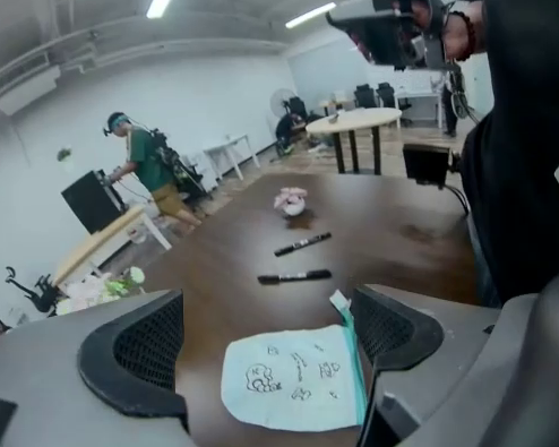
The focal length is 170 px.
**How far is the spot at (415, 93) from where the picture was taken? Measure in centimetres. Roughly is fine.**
About 257 centimetres.

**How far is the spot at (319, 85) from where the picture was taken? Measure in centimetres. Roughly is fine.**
About 390 centimetres.

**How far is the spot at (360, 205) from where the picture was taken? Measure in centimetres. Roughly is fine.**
About 45 centimetres.

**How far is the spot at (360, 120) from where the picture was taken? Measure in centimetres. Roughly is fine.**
About 127 centimetres.

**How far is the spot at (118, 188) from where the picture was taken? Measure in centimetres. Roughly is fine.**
About 206 centimetres.

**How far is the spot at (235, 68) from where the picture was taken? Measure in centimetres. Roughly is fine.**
About 297 centimetres.

